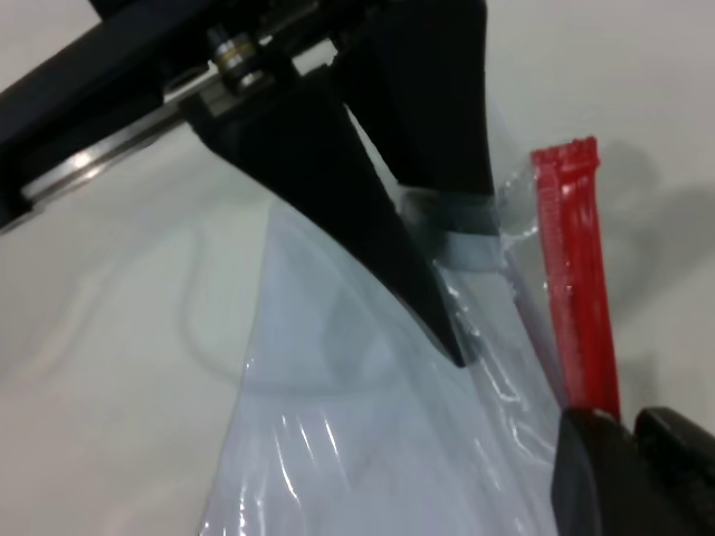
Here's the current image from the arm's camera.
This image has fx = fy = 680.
**What's the camera's distance to the point at (156,518), in m?**
Somewhere near 0.30 m.

**which of the point at (82,252) and the point at (86,498) does the camera see from farther away**
The farther one is the point at (82,252).

**How far off is the point at (125,281) from whoever took this picture, in m?**
That's 0.36 m.

**How far does the camera sit from the point at (130,249), in m?**
It's 0.36 m away.

**I need to know which of the point at (368,442) and the point at (268,245) is farther from the camera.**
It would be the point at (268,245).

**Work out how far the point at (268,245) is from the point at (130,249). (Unit: m)**
It's about 0.08 m.

